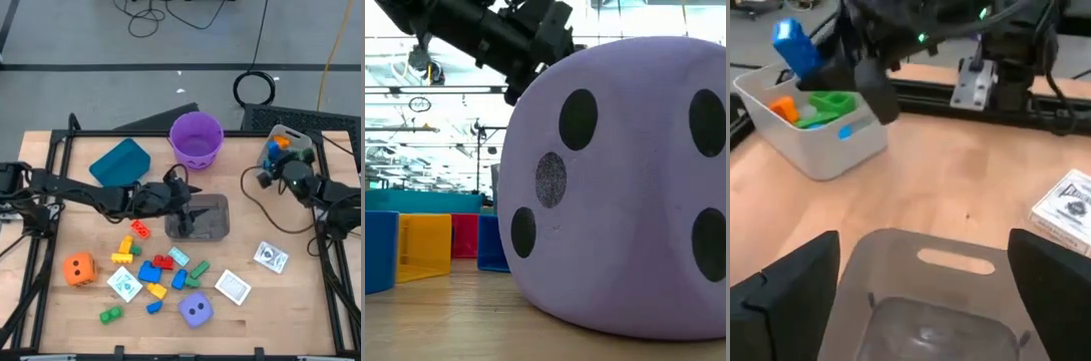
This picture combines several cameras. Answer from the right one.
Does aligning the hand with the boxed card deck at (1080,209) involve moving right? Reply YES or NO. YES.
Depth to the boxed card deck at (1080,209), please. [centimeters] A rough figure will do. 33
